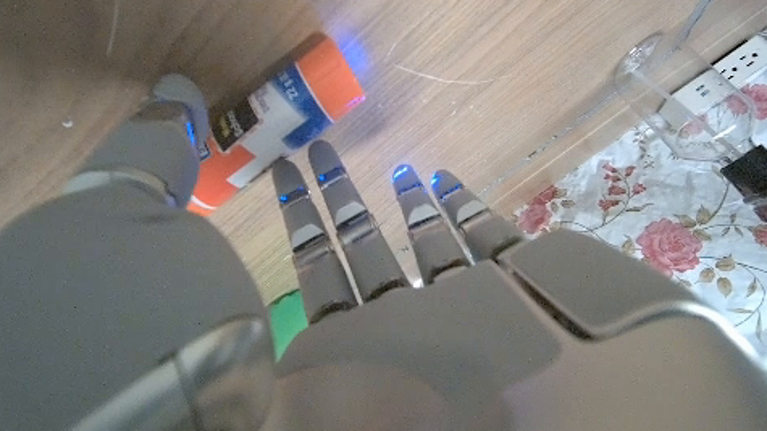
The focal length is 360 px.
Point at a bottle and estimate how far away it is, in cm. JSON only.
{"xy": [687, 100], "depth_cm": 31.2}
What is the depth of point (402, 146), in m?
0.258
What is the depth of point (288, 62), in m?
0.149
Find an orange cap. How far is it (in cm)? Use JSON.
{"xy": [328, 75], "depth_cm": 13.7}
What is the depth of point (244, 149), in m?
0.140
